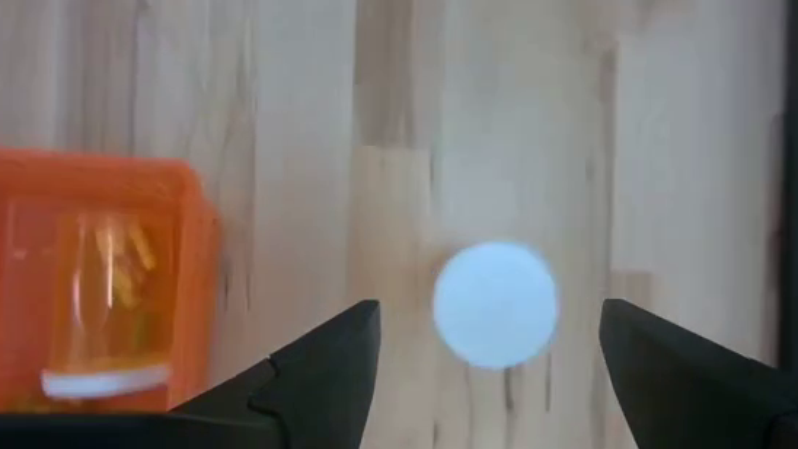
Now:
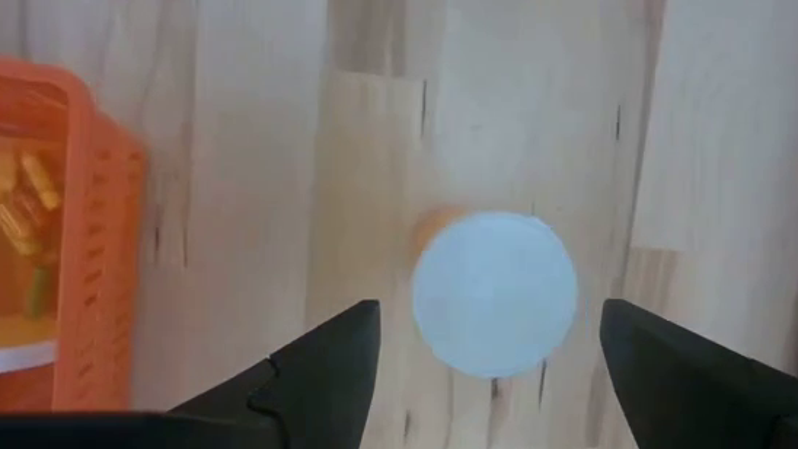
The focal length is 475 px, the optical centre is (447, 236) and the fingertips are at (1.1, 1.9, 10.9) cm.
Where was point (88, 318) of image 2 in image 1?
[187, 353]
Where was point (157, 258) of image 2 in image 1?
[227, 305]
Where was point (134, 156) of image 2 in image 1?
[213, 222]
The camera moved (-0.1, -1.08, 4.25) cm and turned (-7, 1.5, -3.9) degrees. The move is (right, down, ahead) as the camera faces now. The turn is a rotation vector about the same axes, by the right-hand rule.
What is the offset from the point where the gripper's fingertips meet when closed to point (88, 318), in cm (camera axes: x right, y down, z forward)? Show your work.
In image 1: (187, 353)
Lens distortion: small
With the camera's turn undone = (187, 353) rotated by (7, -1.5, 3.9) degrees = (171, 276)
Parallax in x = 171 - 88 = 83 px
Pixels from centre = 171 - 447 = -276 px
Depth = (focal length * move right - pixels from centre * move ahead) / parallax = (475 * (-0.1) - (-276) * 4.25) / 83 = (-47.5 - (-1173)) / 83 = 1125.5 / 83 = 13.6 cm
Right of the camera ≈ -10.5 cm
Down from the camera ≈ 2.4 cm
Offset = (right, down, depth) - fingertips = (-10.5, 2.4, 13.6) - (1.1, 1.9, 10.9) = (-11.6, 0.5, 2.7) cm
If I closed now, would that point be between the fingertips? no
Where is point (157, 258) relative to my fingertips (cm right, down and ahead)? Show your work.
In image 1: (227, 305)
Lens distortion: small
With the camera's turn undone = (227, 305) rotated by (7, -1.5, 3.9) degrees = (211, 231)
Parallax in x = 211 - 157 = 54 px
Pixels from centre = 211 - 447 = -236 px
Depth = (focal length * move right - pixels from centre * move ahead) / parallax = (475 * (-0.1) - (-236) * 4.25) / 54 = (-47.5 - (-1003)) / 54 = 955.5 / 54 = 17.7 cm
Right of the camera ≈ -11.0 cm
Down from the camera ≈ 0.8 cm
Offset = (right, down, depth) - fingertips = (-11.0, 0.8, 17.7) - (1.1, 1.9, 10.9) = (-12.1, -1.1, 6.8) cm
If I closed now, would that point be between the fingertips? no
